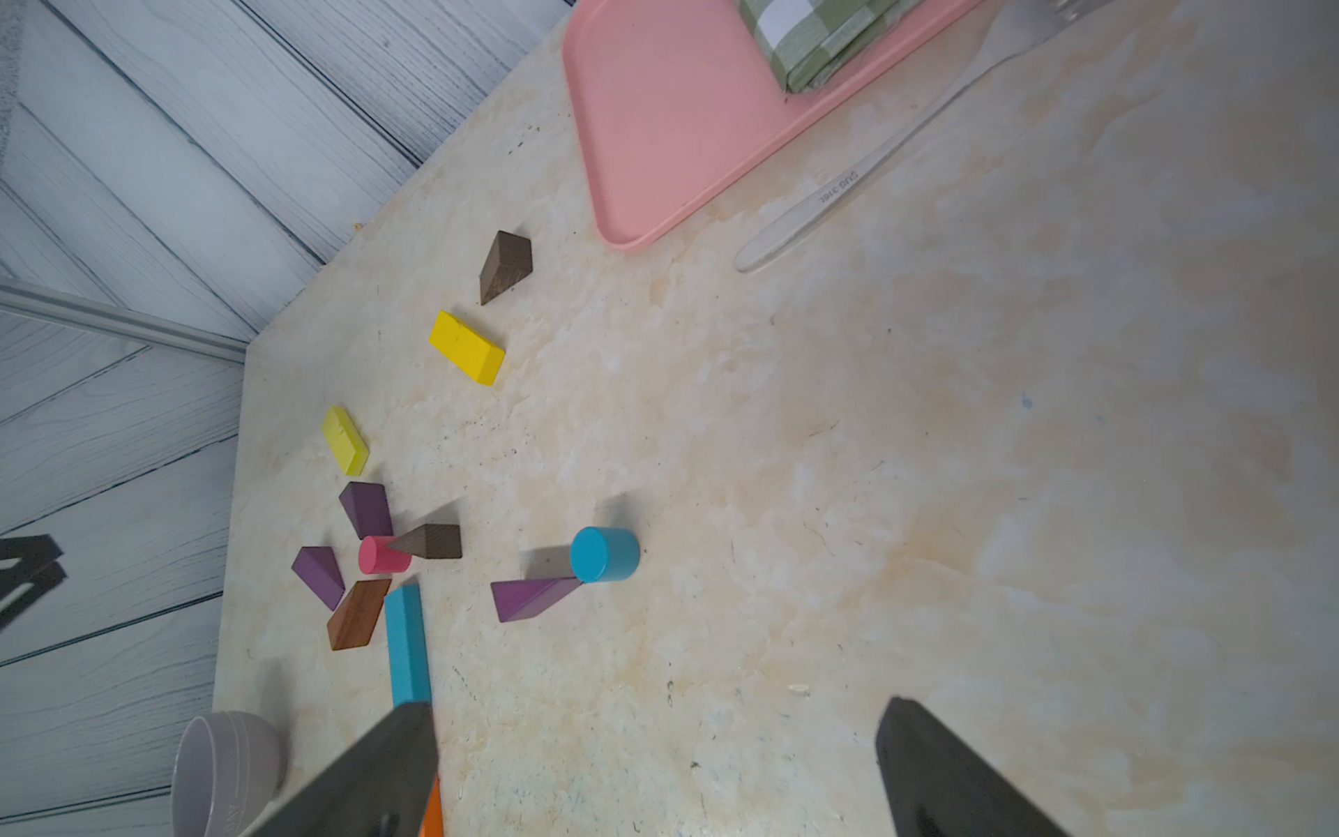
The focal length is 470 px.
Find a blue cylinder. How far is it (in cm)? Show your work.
Location: (607, 550)
Edge pixels: (570, 554), (639, 554)
Span in pixels = 639 - 570 = 69 px
True span ≈ 3.9 cm
Distance from the camera = focal length * true span / span in pixels = 470 * 3.9 / 69 = 26.6 cm
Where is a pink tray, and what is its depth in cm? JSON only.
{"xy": [681, 106], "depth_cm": 30.2}
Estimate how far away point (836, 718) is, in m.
0.207
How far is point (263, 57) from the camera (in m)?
0.425
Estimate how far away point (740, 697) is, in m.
0.233
